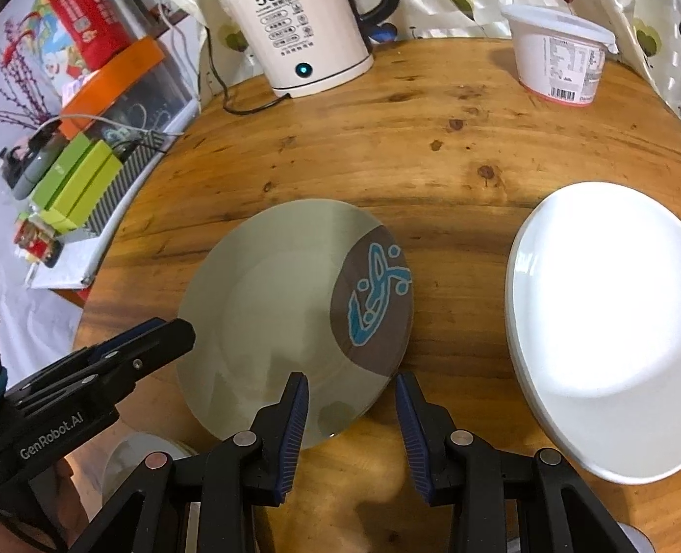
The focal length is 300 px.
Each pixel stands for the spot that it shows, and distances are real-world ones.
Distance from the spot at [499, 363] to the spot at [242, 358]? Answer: 137 millimetres
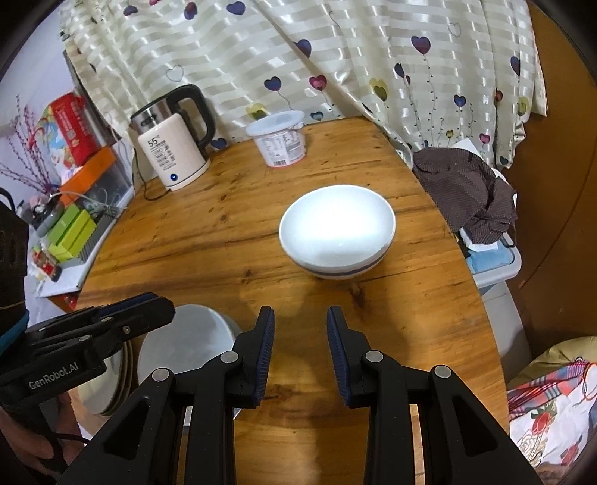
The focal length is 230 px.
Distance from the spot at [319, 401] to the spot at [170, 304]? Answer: 145 millimetres
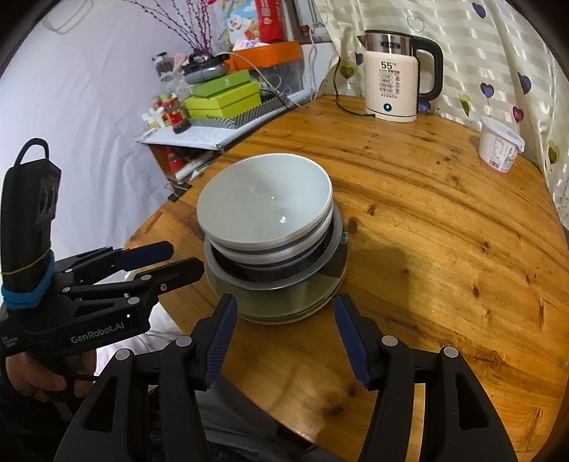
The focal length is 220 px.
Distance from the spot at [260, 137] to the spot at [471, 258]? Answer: 472 millimetres
